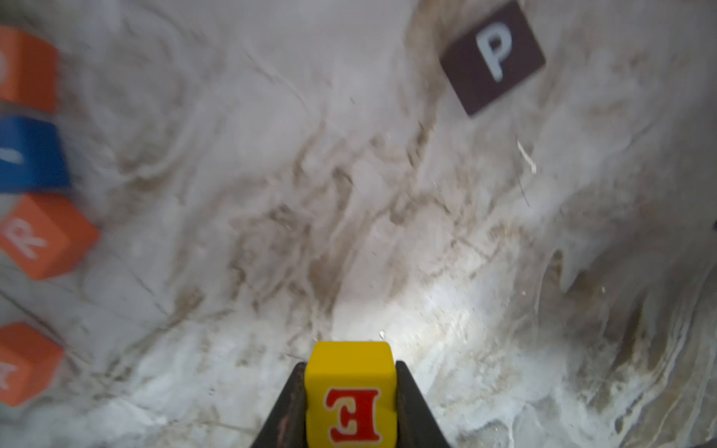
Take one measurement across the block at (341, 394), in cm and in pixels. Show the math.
Actual size ≈ 2.8 cm
Opposite edges: (306, 394), (395, 394)
Size in pixels = 395 − 306 = 89 px
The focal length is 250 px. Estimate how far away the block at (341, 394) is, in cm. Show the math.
Depth = focal length × actual size ÷ size in pixels = 250 × 2.8 ÷ 89 = 7.9 cm
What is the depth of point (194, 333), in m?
0.139
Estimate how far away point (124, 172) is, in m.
0.129
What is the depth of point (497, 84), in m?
0.106
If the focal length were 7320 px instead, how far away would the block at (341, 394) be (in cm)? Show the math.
Depth = focal length × actual size ÷ size in pixels = 7320 × 2.8 ÷ 89 = 230.3 cm
